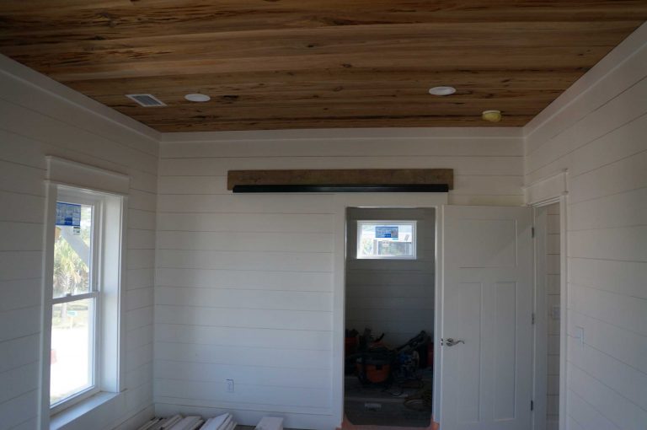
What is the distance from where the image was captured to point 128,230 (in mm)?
3787

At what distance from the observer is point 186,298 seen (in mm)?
4199

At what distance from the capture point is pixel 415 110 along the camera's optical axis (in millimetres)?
3473

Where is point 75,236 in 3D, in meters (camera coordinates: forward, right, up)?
(3.36, -1.93, -0.17)

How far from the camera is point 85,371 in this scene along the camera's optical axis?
3.49 meters

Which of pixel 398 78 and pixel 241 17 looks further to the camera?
pixel 398 78

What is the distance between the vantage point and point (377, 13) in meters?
2.01

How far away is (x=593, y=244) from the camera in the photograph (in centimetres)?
256

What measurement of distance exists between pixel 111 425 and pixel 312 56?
3254 millimetres

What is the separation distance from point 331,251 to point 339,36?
7.18 ft

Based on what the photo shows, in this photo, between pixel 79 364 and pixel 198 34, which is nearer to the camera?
pixel 198 34

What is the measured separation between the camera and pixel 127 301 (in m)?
3.77

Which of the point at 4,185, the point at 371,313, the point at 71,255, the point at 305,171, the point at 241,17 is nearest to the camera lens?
the point at 241,17

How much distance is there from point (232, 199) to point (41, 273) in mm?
1762

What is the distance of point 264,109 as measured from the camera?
11.5ft

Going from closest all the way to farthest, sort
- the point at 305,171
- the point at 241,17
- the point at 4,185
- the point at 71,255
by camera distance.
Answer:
the point at 241,17 < the point at 4,185 < the point at 71,255 < the point at 305,171

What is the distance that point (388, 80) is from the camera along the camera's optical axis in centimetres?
284

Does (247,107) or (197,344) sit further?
(197,344)

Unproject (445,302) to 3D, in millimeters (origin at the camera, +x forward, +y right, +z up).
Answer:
(3639, 1024, -734)

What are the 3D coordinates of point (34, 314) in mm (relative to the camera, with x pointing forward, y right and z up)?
(2734, -1824, -626)

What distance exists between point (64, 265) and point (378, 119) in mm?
2737

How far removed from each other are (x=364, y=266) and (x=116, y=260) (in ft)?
11.9

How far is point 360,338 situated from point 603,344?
379 centimetres
